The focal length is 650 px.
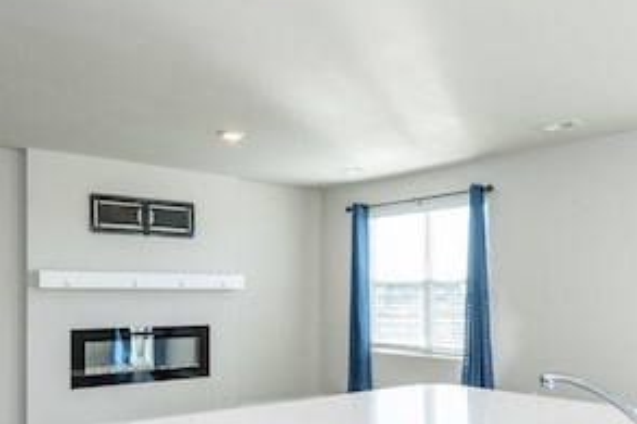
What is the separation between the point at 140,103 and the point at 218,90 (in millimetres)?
668

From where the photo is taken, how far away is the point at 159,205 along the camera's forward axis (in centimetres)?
674

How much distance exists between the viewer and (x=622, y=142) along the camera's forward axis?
4.57 m

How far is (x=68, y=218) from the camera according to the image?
20.7 ft

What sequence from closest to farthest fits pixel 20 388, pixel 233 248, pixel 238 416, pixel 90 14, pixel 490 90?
pixel 238 416, pixel 90 14, pixel 490 90, pixel 20 388, pixel 233 248

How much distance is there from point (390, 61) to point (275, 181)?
161 inches

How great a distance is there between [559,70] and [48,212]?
14.9ft

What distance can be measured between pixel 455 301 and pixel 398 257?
3.11 ft

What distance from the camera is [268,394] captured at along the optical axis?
741 cm

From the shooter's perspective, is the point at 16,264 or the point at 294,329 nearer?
the point at 16,264

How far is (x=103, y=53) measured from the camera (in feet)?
12.2

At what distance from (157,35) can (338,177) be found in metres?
3.68

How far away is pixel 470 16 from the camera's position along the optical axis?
9.45 ft

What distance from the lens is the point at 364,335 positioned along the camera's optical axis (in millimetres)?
6745

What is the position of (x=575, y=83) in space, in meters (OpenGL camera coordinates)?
(1.47, 0.74, -3.61)

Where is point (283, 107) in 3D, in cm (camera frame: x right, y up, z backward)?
(-18, 66, -448)

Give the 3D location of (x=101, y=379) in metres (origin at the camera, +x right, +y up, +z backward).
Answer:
(-1.89, -1.54, -6.28)

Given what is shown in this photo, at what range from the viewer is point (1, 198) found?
20.4ft

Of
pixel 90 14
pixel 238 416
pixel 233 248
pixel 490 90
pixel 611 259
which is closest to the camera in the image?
pixel 238 416

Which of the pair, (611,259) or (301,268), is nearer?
(611,259)

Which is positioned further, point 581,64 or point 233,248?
point 233,248

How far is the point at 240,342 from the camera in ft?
23.8

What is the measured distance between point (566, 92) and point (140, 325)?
454cm
